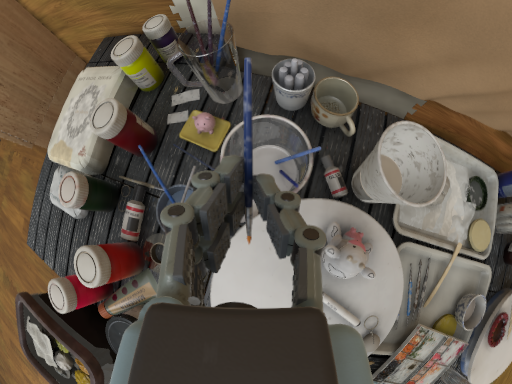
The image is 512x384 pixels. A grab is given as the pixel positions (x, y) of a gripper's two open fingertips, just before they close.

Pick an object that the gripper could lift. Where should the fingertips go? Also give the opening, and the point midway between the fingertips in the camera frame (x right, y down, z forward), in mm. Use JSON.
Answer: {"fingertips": [[115, 71], [148, 42]], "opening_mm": 81, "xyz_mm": [-236, -257, 336]}

